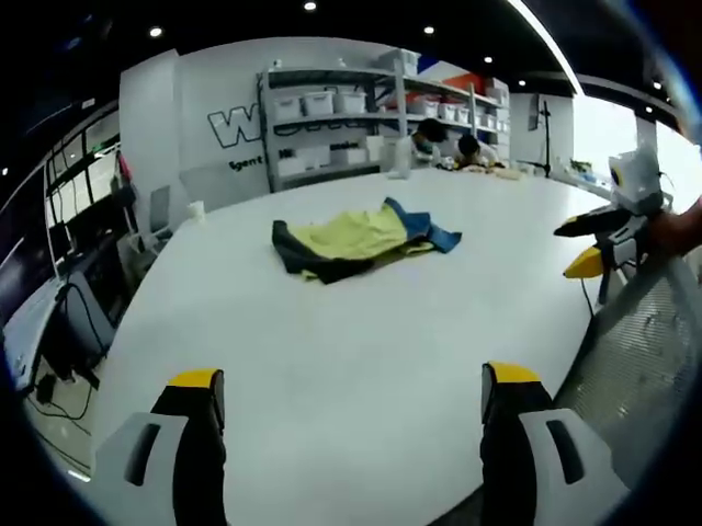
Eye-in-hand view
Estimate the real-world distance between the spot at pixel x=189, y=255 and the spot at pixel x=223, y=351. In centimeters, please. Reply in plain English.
The straight-line distance between the spot at pixel x=189, y=255 and the spot at pixel x=223, y=351 is 40.3 cm.
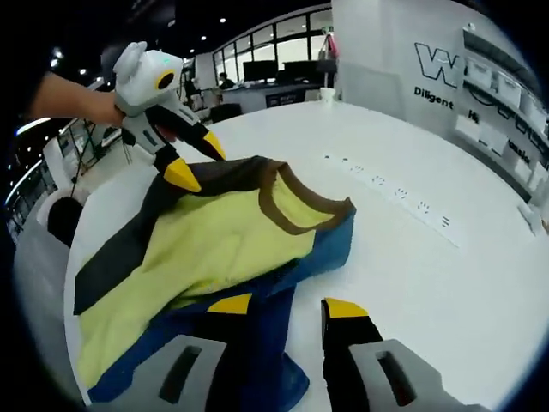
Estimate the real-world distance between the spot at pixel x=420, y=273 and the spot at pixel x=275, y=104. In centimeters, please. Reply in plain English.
The straight-line distance between the spot at pixel x=420, y=273 and the spot at pixel x=275, y=104 is 219.6 cm.
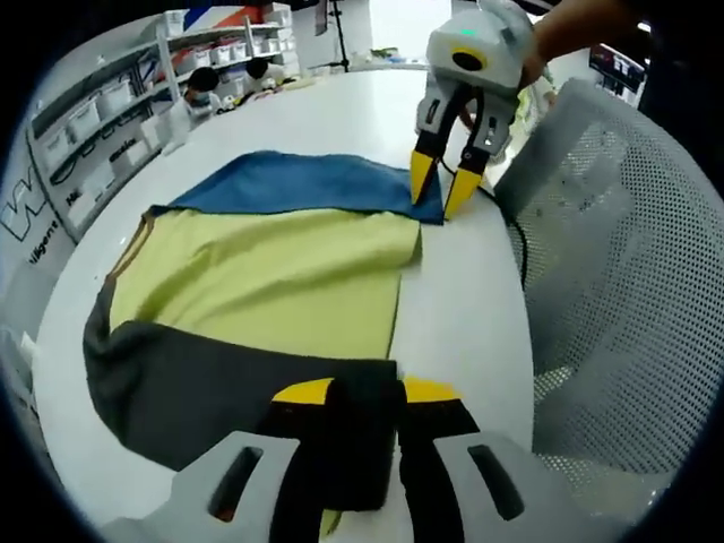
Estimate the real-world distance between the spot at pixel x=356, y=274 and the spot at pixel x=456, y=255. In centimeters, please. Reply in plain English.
The straight-line distance between the spot at pixel x=356, y=274 and the spot at pixel x=456, y=255 is 7.7 cm.
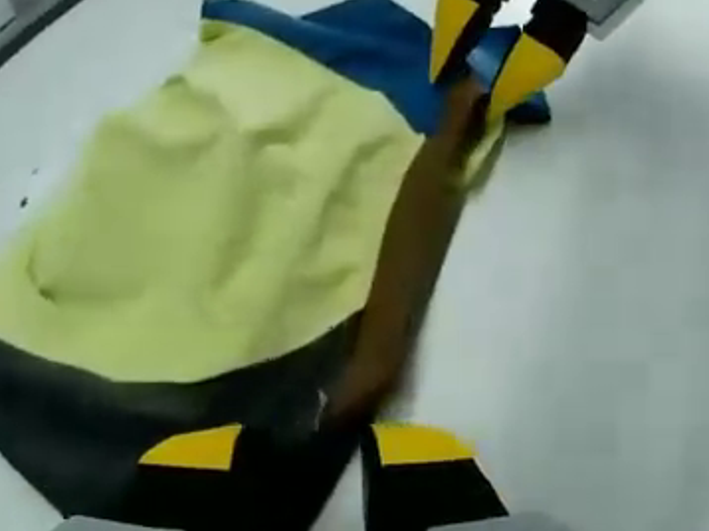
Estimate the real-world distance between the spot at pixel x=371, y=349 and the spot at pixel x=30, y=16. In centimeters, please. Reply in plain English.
The straight-line distance between the spot at pixel x=371, y=349 and the spot at pixel x=30, y=16 is 213.9 cm.
